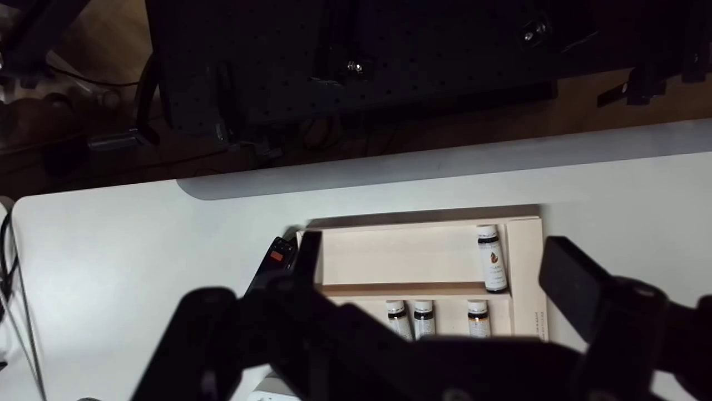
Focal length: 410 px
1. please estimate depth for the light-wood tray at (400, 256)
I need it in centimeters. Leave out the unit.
51.0
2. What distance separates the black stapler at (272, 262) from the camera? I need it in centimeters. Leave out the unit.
52.0
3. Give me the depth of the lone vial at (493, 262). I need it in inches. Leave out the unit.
18.2
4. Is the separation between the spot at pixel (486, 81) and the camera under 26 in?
yep
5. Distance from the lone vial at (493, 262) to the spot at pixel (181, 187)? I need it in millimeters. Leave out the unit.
428
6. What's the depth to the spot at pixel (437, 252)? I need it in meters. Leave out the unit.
0.499
